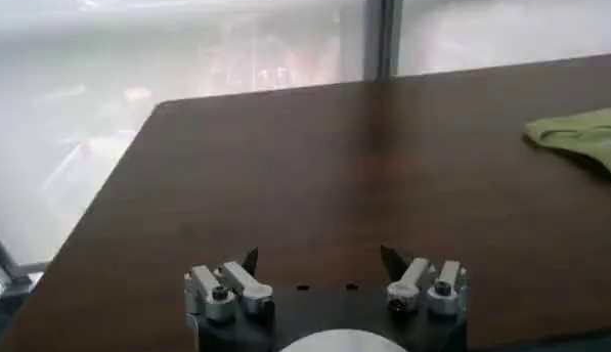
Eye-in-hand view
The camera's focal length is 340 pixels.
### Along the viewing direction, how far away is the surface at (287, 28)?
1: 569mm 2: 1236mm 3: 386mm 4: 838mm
4: 838mm

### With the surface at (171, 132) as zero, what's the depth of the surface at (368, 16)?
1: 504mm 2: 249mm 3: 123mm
2: 249mm

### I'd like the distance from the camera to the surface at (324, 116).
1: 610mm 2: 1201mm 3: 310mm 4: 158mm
1: 610mm

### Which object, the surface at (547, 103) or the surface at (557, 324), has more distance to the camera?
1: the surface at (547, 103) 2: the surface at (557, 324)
1: the surface at (547, 103)

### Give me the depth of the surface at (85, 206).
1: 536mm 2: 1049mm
2: 1049mm

